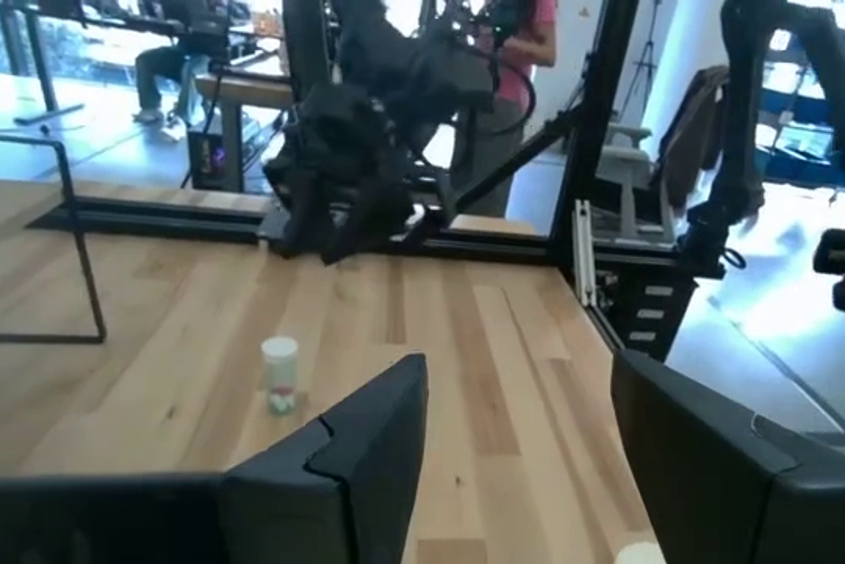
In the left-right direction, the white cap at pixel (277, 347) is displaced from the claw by 16.3 cm left.
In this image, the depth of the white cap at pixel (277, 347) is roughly 39.3 cm.
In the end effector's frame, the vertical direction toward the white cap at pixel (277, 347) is down.
